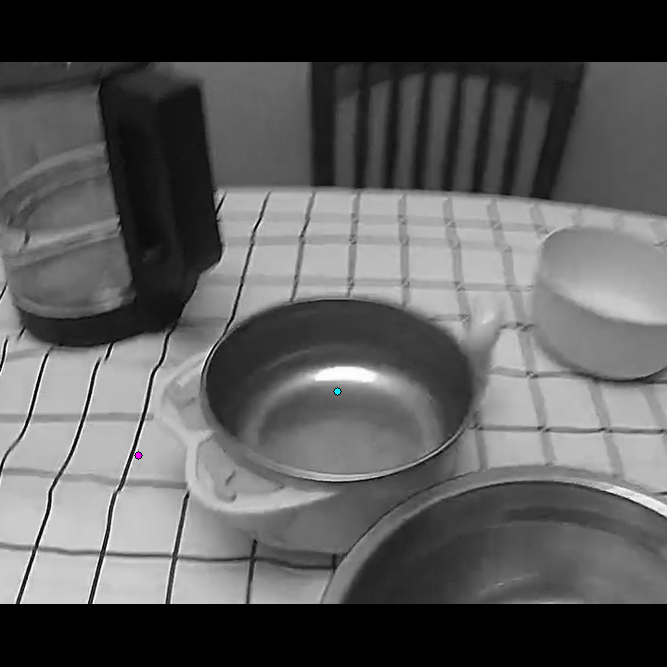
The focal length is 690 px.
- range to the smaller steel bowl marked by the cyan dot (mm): 355
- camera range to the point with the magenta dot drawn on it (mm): 362
